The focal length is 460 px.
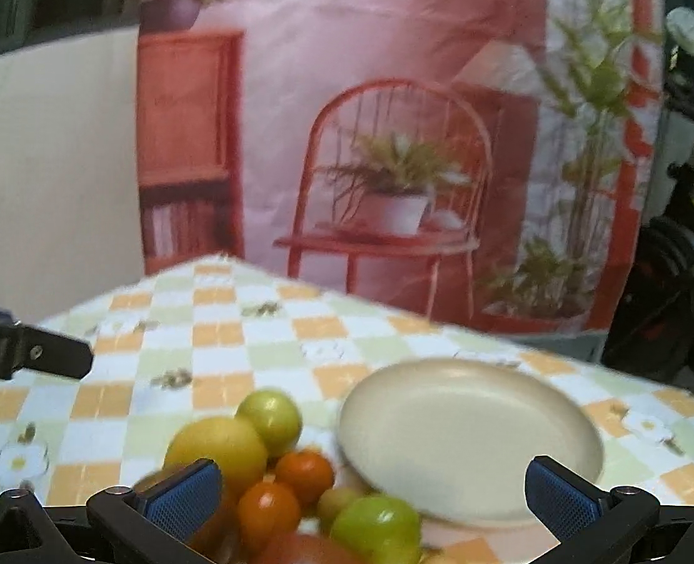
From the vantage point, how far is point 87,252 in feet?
3.724

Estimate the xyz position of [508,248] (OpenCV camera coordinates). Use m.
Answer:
(0.380, -0.086, 1.065)

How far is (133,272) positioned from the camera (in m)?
1.180

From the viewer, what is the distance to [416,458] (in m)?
0.304

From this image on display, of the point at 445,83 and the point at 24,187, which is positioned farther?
the point at 24,187

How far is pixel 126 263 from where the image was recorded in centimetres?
116.9

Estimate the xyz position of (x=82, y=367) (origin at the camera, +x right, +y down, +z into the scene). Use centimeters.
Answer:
(-12.3, 3.5, 18.9)

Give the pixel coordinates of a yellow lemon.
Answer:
(217,449)

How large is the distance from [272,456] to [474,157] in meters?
0.848

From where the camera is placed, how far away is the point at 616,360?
127.3cm

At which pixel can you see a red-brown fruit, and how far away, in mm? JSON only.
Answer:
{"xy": [311, 562], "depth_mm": 164}

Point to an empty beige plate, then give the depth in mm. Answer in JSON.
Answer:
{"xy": [471, 431], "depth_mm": 332}

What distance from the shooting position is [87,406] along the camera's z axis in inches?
13.50

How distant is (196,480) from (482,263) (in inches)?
40.25

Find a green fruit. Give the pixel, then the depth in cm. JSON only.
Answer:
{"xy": [377, 531], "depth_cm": 20.4}

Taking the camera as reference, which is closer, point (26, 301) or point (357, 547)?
point (357, 547)

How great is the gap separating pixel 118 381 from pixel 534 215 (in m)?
0.964

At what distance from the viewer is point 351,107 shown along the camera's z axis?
880 mm

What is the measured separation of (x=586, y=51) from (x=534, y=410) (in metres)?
0.969

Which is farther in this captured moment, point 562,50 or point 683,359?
point 683,359

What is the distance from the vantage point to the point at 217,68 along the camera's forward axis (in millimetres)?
798
